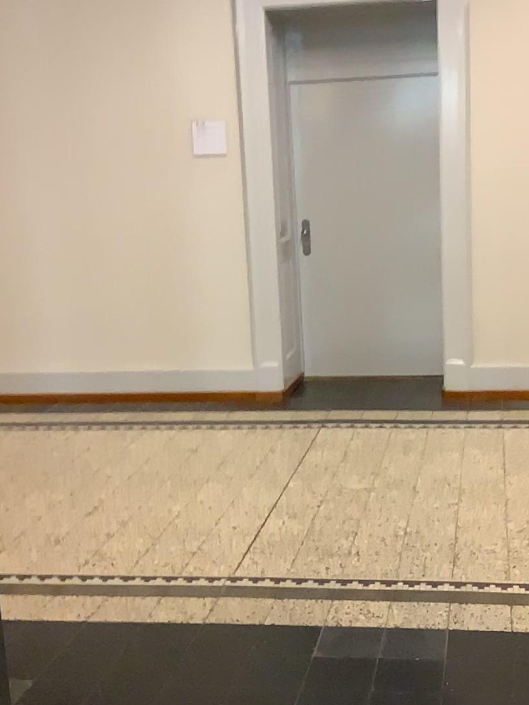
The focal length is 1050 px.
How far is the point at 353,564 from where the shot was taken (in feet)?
12.6

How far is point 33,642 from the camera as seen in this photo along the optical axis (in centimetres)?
334

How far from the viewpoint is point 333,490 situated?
4612 mm

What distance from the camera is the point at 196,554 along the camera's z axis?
4.02 metres

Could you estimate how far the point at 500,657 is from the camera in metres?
3.06

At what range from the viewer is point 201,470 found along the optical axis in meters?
5.00

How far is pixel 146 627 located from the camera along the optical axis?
11.2 feet
